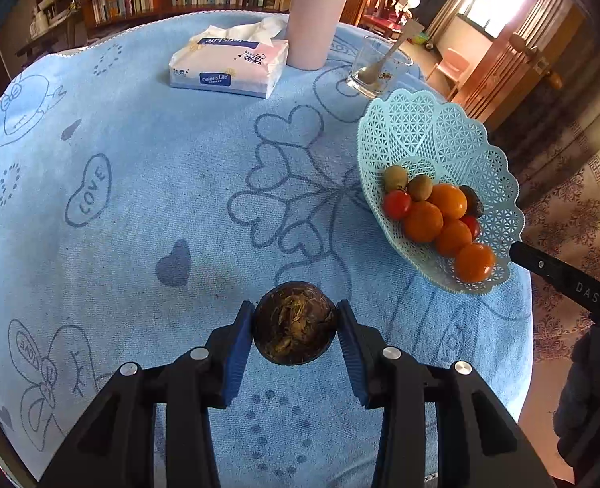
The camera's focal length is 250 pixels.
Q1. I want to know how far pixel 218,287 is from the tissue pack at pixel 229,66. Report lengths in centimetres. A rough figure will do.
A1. 22

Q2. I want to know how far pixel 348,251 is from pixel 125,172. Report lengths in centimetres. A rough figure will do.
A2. 22

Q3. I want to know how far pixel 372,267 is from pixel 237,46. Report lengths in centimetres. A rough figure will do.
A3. 27

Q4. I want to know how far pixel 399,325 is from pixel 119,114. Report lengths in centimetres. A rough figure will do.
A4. 37

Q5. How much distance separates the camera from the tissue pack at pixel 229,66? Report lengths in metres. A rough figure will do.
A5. 0.20

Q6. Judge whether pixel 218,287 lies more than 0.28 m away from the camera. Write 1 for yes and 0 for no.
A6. 0

